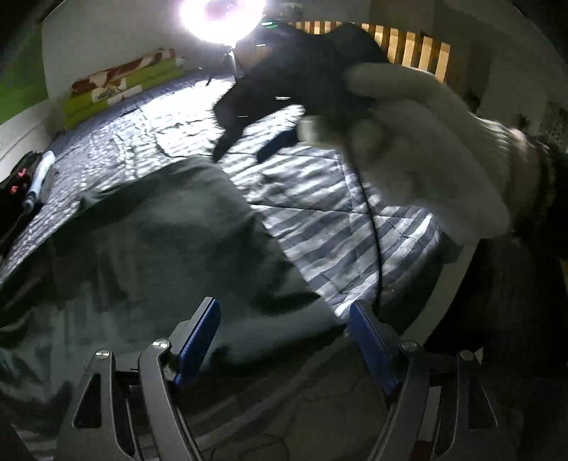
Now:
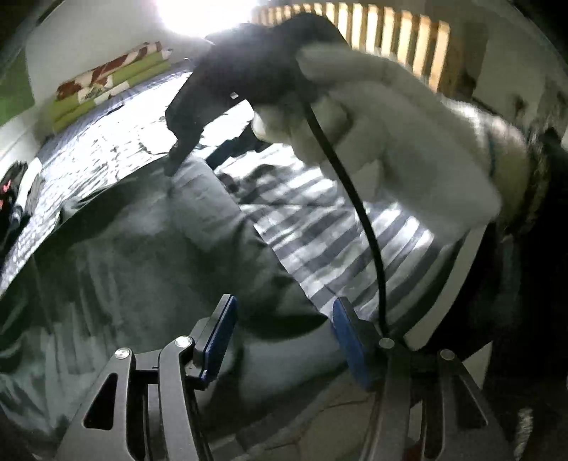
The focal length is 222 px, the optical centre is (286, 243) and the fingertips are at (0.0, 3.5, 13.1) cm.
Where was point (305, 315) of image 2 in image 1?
[301, 293]
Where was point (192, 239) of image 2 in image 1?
[208, 229]
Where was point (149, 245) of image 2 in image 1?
[168, 232]
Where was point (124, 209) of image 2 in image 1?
[143, 202]
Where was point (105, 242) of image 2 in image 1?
[125, 229]
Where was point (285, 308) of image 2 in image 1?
[285, 287]
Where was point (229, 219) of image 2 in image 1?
[240, 215]
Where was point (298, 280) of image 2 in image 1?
[298, 267]
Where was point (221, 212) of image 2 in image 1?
[234, 210]
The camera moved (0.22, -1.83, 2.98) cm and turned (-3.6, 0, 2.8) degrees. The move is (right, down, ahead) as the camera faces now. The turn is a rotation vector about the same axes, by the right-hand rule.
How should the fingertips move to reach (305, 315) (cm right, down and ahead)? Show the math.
Match in image 1: (301, 293)
Lens distortion: small
With the camera's turn undone = (301, 293) rotated by (3.6, 0, -2.8) degrees = (303, 278)
Parallax in y = 278 - 315 = -37 px
Pixels from centre = 278 - 243 = 35 px
Depth = (focal length * move down - pixels from centre * move ahead) / parallax = (222 * (-1.83) - 35 * 2.98) / (-37) = (-406.26 - 104.3) / (-37) = -510.56 / (-37) = 13.8 cm
Right of the camera ~ 1.2 cm
Down from the camera ~ 4.7 cm
Offset = (right, down, depth) - fingertips = (1.2, 4.7, 13.8) - (0.0, 3.5, 13.1) = (1.2, 1.2, 0.7) cm
Is that point where the fingertips would close? maybe
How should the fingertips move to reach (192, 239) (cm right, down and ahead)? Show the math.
Match in image 1: (208, 229)
Lens distortion: small
With the camera's turn undone = (208, 229) rotated by (3.6, 0, -2.8) degrees = (207, 219)
Parallax in y = 219 - 239 = -20 px
Pixels from centre = 219 - 243 = -24 px
Depth = (focal length * move down - pixels from centre * move ahead) / parallax = (222 * (-1.83) - (-24) * 2.98) / (-20) = (-406.26 - (-71.52)) / (-20) = -334.74 / (-20) = 16.7 cm
Right of the camera ~ -7.6 cm
Down from the camera ~ -0.3 cm
Offset = (right, down, depth) - fingertips = (-7.6, -0.3, 16.7) - (0.0, 3.5, 13.1) = (-7.6, -3.8, 3.6) cm
Is that point where the fingertips would close? no
